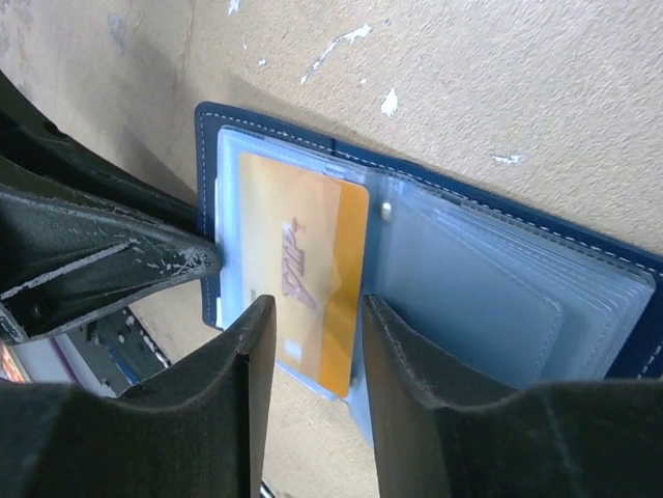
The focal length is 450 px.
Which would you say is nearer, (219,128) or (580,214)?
(580,214)

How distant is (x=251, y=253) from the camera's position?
17.4 cm

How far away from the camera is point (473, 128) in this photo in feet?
0.38

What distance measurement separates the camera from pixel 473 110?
4.51 inches

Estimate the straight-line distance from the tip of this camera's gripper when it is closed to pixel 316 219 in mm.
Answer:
28

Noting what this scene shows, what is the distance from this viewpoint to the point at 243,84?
165mm

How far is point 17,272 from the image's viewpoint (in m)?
0.17

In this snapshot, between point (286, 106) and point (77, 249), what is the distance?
0.311ft

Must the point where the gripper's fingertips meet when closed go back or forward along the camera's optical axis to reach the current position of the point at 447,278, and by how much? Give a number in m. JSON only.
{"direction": "back", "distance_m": 0.018}

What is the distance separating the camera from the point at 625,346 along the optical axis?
0.351ft

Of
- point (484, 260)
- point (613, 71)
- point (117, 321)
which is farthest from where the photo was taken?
point (117, 321)

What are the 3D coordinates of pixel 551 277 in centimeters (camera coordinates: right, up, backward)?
(5.4, -0.7, -11.2)

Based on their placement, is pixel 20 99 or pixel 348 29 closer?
pixel 348 29

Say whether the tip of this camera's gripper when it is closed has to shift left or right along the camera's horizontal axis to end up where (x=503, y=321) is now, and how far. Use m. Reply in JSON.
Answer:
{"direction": "right", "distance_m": 0.051}

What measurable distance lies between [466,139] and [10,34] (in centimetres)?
31.8

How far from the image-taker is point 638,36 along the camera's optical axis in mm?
89

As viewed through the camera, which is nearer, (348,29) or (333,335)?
(348,29)

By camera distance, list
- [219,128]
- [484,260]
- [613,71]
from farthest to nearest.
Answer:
[219,128], [484,260], [613,71]

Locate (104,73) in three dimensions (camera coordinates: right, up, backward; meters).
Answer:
(-0.116, 0.089, -0.226)

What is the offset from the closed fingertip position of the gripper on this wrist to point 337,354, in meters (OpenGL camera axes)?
(0.006, -0.021, -0.017)

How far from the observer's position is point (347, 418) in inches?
7.57

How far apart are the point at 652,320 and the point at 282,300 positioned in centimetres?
11.6

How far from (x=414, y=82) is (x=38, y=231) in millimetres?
140

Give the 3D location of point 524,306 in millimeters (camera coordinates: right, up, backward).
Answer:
(50, -15, -118)

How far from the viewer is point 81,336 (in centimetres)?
37.6

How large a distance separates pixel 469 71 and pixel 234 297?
0.407ft
